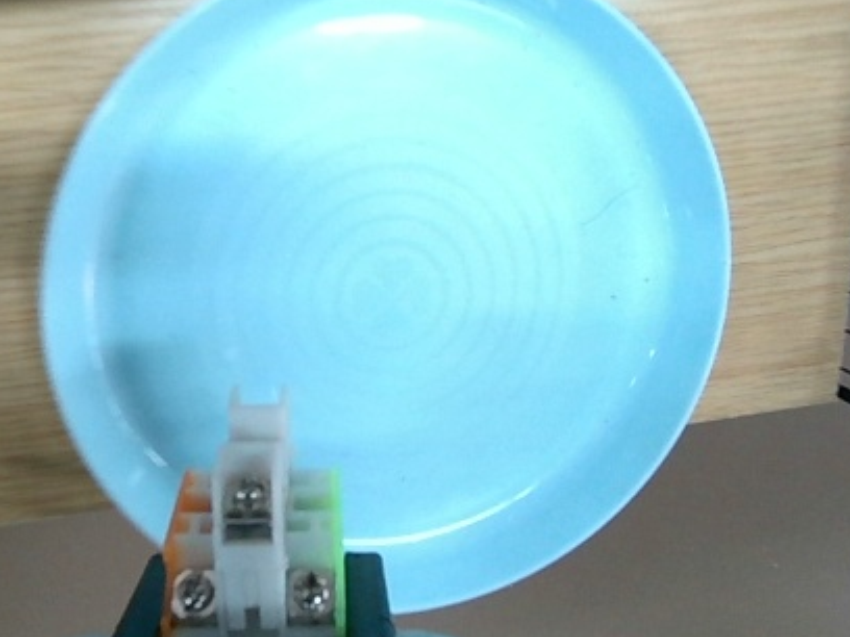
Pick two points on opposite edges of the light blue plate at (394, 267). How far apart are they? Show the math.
True size ≈ 18.5 cm
Edge pixels: (65, 171), (715, 357)
Apparent size = sqrt((715 - 65)^2 + (357 - 171)^2) = 676 px
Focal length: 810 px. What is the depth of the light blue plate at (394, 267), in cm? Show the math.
Distance = focal length * true size / apparent size = 810 * 18.5 / 676 = 22.2 cm
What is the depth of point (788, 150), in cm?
23.9
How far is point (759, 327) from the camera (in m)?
0.254
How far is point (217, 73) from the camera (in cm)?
20.2
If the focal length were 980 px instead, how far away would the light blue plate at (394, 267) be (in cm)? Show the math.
Distance = focal length * true size / apparent size = 980 * 18.5 / 676 = 26.8 cm
